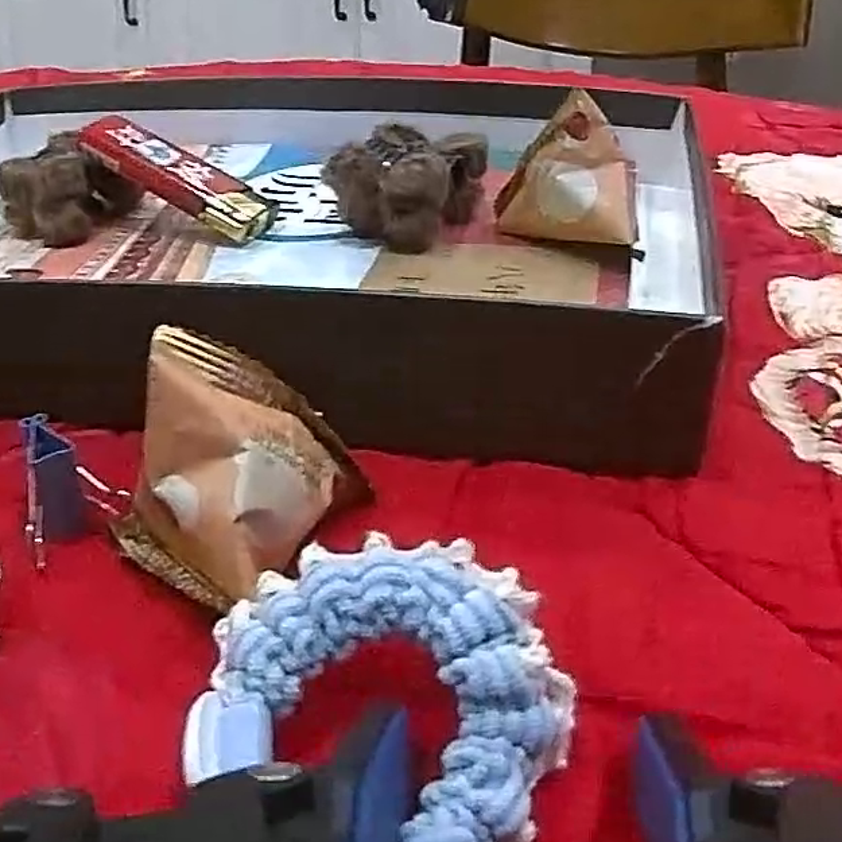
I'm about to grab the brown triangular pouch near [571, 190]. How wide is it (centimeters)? about 3.8 cm
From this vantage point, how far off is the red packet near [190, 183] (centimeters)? about 32.9 cm
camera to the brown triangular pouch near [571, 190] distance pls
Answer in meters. about 0.312 m
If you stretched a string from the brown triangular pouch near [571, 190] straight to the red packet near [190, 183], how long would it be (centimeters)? about 13.4 cm
